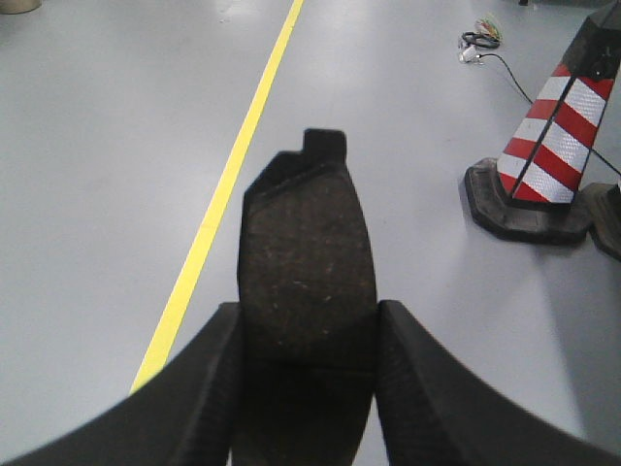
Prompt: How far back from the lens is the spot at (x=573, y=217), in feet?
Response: The estimated depth of the spot at (x=573, y=217) from the camera is 5.0 feet.

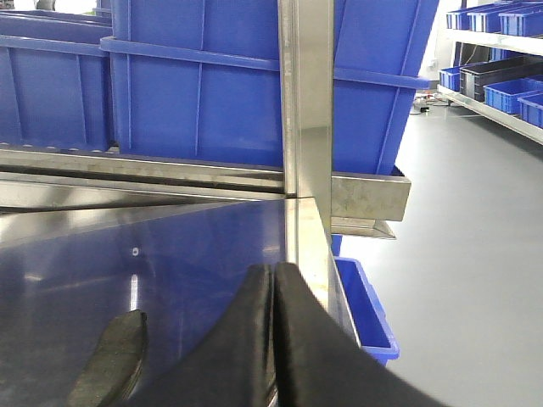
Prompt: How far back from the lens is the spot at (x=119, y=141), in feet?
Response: The estimated depth of the spot at (x=119, y=141) from the camera is 2.1 feet.

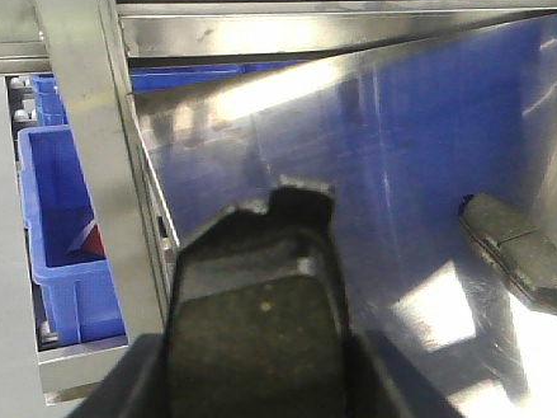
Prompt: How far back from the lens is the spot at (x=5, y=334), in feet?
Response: The estimated depth of the spot at (x=5, y=334) from the camera is 4.4 feet.

